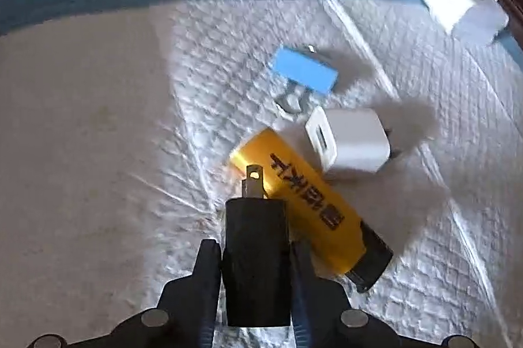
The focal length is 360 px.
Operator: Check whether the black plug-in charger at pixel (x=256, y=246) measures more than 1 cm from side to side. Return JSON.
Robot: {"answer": true}
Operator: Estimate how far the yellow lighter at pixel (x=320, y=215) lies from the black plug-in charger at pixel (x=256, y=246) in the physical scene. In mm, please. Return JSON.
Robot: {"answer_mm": 38}
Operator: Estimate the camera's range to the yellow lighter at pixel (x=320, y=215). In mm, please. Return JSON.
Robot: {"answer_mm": 138}
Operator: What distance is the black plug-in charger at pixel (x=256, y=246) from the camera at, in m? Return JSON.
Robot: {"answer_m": 0.110}
